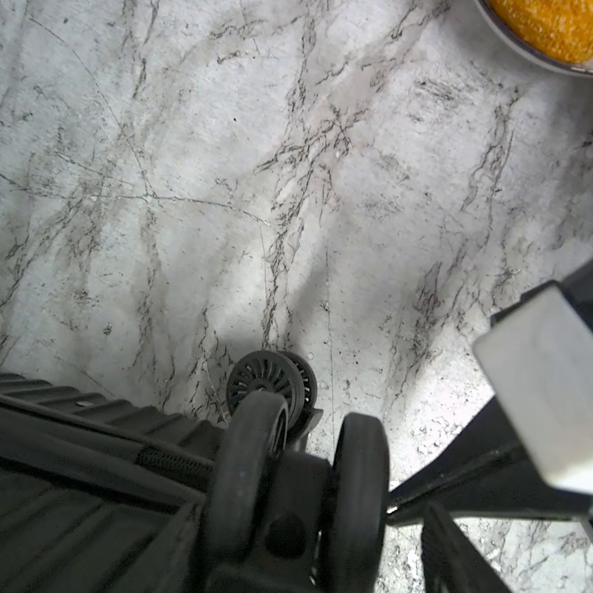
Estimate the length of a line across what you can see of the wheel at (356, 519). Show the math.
Actual span ≈ 1.2 cm
Endpoints: (331, 516), (383, 524)
Apparent span = √((383 − 331)² + (524 − 516)²) = 53 px
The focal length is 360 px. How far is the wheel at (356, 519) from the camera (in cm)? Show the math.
Distance from the camera = focal length × actual span / apparent span = 360 × 1.2 / 53 = 8.2 cm
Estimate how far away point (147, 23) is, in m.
0.26
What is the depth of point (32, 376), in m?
0.25
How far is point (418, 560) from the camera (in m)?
0.07
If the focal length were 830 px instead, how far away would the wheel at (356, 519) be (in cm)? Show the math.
Distance from the camera = focal length × actual span / apparent span = 830 × 1.2 / 53 = 18.8 cm
